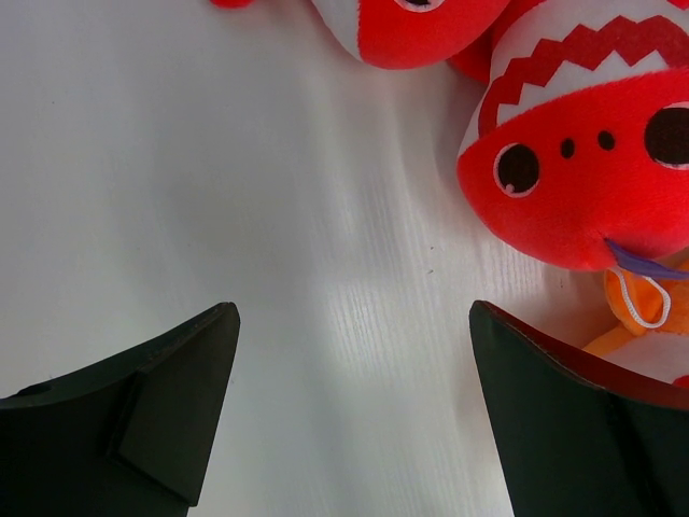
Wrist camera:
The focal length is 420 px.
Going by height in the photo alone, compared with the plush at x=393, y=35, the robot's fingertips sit lower.
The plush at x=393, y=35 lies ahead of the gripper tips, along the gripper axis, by 10 cm.
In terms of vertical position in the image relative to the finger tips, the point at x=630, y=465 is further down.
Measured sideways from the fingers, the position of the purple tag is 11 cm right.
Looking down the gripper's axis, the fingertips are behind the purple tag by 3 cm.
